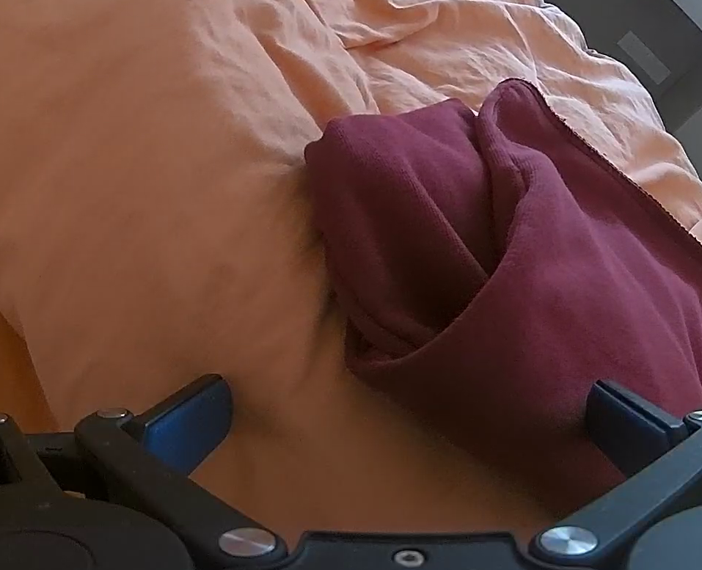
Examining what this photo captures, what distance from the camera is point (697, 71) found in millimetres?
1721

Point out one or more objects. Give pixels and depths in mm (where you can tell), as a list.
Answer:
- maroon garment [557, 260]
- orange bed cover [109, 99]: 161 mm

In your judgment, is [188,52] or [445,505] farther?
[188,52]

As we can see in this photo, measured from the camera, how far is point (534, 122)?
0.993 feet

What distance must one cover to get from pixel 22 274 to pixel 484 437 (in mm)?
150

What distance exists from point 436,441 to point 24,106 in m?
0.174

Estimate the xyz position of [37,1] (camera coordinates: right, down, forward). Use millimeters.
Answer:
(-122, -103, 162)

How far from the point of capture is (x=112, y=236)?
0.503 feet

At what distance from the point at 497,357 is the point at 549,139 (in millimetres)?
211

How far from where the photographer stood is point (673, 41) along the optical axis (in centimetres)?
182.2

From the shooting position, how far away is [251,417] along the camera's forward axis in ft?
0.488

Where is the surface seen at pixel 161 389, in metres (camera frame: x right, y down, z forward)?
(-0.054, 0.030, 0.148)

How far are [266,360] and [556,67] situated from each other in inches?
20.63

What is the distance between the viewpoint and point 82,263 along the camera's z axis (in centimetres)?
15.2

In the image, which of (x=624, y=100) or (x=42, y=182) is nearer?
(x=42, y=182)

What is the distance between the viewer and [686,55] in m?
1.825

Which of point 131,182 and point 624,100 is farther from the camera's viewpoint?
point 624,100

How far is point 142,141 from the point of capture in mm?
159
